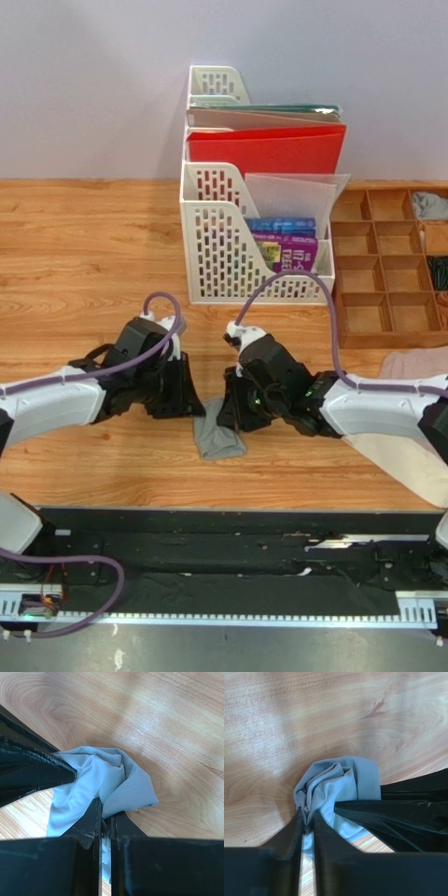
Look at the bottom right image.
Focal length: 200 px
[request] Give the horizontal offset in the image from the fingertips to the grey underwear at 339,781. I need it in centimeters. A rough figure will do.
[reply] Right 2 cm
